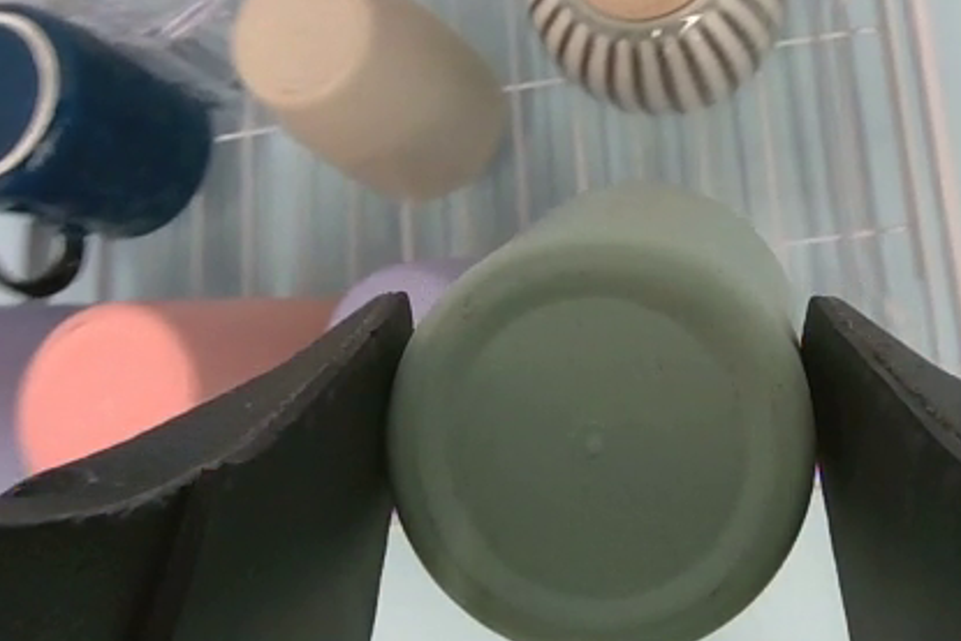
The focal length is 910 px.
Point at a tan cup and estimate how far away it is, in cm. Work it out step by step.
Position in the image: (364, 79)
Endpoints: (316, 153), (419, 4)
Apparent size = √((419 - 316)² + (153 - 4)²) = 181 px
True size ≈ 6.5 cm
Distance from the camera = focal length · true size / apparent size = 910 · 6.5 / 181 = 32.7 cm
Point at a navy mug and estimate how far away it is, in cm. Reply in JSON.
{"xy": [40, 123], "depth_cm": 34.0}
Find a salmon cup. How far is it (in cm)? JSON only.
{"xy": [167, 359], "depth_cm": 26.3}
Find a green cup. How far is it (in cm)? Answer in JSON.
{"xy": [603, 452], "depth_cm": 12.1}
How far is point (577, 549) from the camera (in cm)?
12.2
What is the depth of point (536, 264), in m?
0.121
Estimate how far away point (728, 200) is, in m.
0.410
